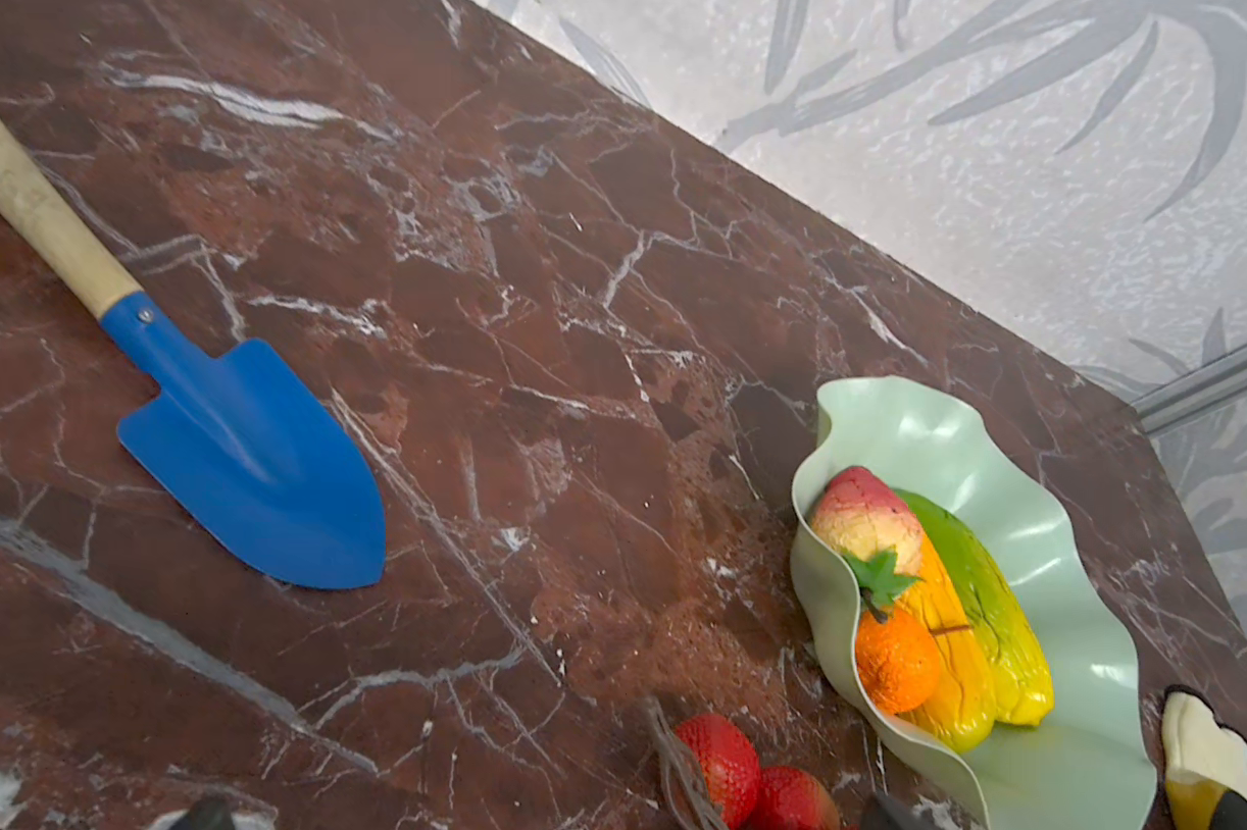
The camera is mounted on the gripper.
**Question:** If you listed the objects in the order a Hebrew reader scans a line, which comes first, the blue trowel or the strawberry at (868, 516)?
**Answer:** the strawberry

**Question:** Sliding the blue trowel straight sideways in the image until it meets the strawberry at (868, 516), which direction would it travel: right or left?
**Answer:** right

